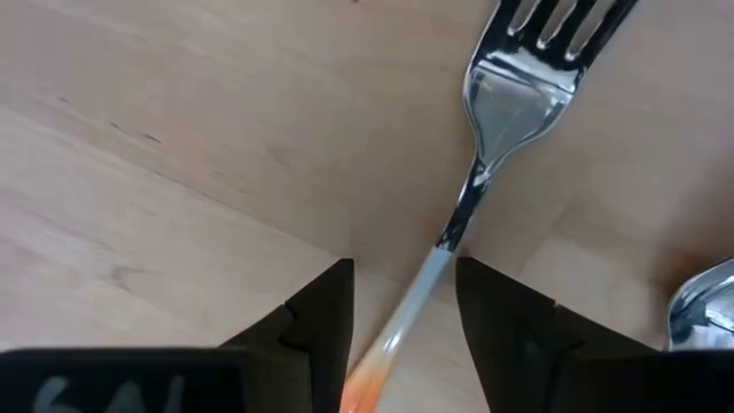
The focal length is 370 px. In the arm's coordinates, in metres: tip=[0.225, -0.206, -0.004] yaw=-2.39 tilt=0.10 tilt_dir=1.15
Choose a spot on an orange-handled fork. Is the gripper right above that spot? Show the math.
Orange-handled fork: at (487, 131)
Spot straight below the gripper: (405, 264)
Offset right in the image: about 0.020 m
Offset up in the image: about 0.042 m
Image right, in the arm's axes = (cos(yaw), sin(yaw)) = (cos(-2.39), sin(-2.39)) = (-0.731, -0.683)
Image up, in the arm's axes = (-sin(yaw), cos(yaw)) = (0.683, -0.731)
Move = offset right * image right + offset up * image up = 0.020 * (-0.731, -0.683) + 0.042 * (0.683, -0.731) = (0.014, -0.044) m
New position = tip + move = (0.225, -0.206) + (0.014, -0.044) = (0.239, -0.250) m
Distance to move = sqrt(0.014^2 + (-0.044)^2) = 0.046 m
Lined up (within 0.02 m)? 0.046 >= 0.02, so no
